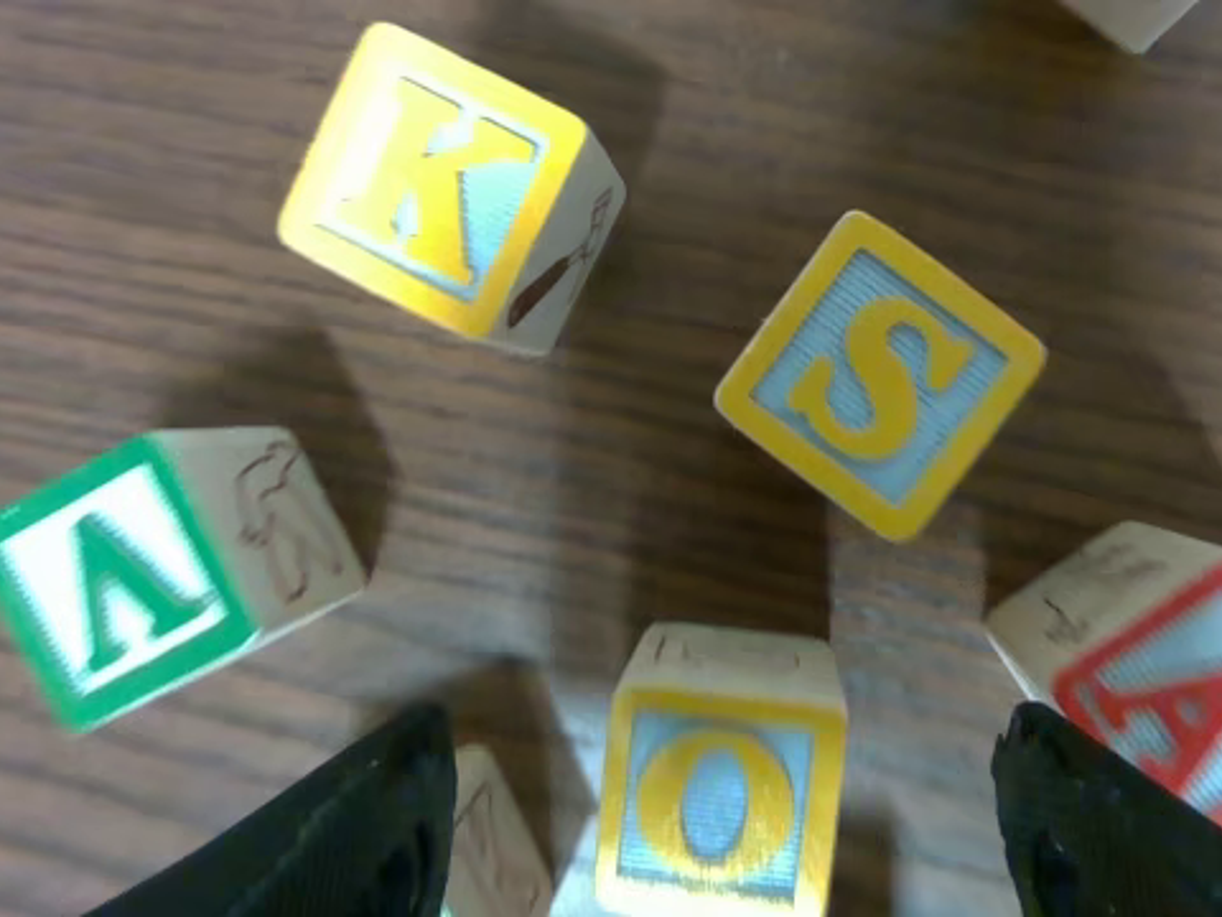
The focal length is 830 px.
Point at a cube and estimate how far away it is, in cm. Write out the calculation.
Pixel: (454, 199)
Opposite edges: (322, 128), (591, 262)
Size in the image = √((591 − 322)² + (262 − 128)²) = 301 px
Physical size ≈ 3.8 cm
Distance = focal length × physical size / size in the image = 830 × 3.8 / 301 = 10.5 cm
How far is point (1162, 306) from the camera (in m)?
0.13
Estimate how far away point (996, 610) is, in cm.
12.9
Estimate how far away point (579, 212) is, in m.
0.11
